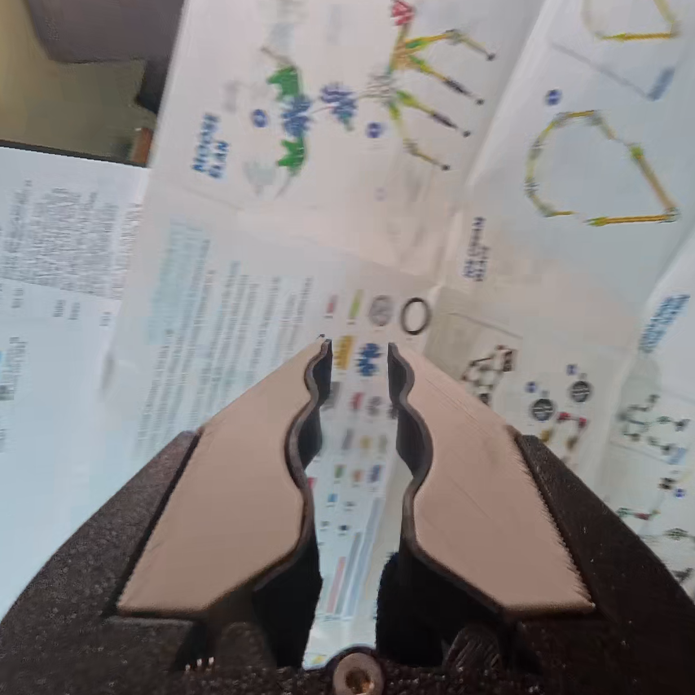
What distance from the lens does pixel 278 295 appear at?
0.708ft

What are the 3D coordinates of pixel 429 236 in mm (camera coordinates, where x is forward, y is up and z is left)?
(238, 53, -43)

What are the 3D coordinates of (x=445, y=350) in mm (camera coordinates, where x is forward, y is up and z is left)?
(246, -4, -54)

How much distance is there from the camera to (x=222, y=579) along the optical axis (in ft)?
0.212

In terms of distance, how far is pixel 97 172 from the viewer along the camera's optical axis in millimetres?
270

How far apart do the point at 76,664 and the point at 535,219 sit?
26.2cm

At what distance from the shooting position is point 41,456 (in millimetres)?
253

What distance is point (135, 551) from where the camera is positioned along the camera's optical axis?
0.069 m

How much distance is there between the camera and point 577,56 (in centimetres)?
23.5

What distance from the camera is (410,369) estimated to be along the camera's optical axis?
119mm

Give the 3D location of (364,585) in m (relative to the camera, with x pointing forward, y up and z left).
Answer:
(0.236, -0.133, -0.010)

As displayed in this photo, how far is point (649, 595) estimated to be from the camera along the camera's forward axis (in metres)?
0.060

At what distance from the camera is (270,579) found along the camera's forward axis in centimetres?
6.4
